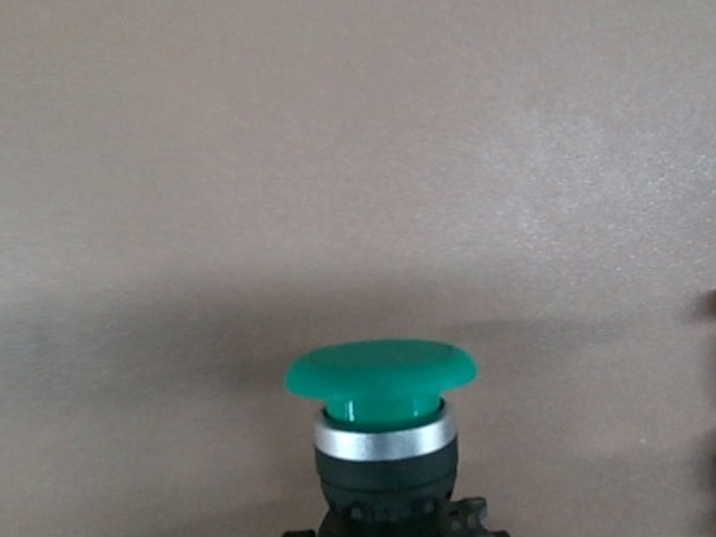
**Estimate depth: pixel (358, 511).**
~13.1cm

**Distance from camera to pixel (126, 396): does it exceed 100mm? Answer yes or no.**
yes

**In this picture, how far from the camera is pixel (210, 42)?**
~18.8cm

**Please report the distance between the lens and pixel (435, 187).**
~18.2cm

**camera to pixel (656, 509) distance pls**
~17.6cm

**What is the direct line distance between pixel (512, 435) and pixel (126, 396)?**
~10.4cm

